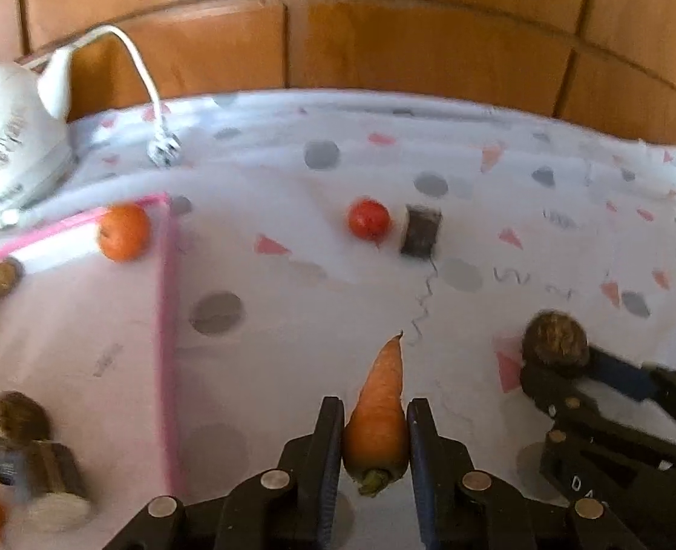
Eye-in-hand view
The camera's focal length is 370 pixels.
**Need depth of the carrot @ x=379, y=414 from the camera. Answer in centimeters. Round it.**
11

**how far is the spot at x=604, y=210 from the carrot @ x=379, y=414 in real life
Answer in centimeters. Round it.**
36

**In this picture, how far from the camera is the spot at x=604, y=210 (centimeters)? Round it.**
32

